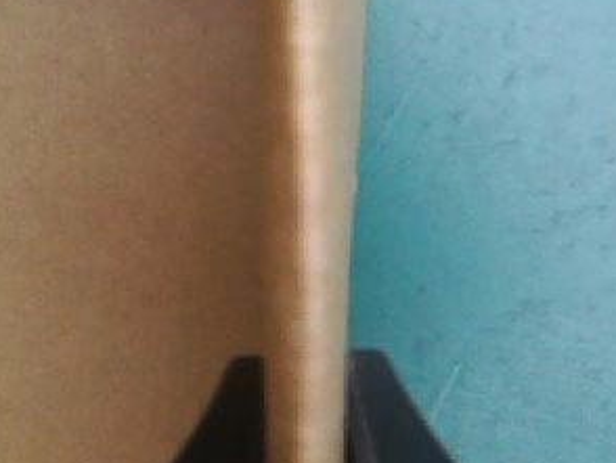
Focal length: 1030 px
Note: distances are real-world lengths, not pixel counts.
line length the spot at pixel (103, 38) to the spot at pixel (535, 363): 4 inches
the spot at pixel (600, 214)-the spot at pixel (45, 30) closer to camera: The spot at pixel (45, 30)
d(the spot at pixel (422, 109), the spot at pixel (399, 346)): 2 inches
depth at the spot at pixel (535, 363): 9 inches
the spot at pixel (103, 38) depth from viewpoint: 7 inches
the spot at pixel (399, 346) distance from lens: 9 inches
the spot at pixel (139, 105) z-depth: 7 inches
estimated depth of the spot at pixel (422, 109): 8 inches
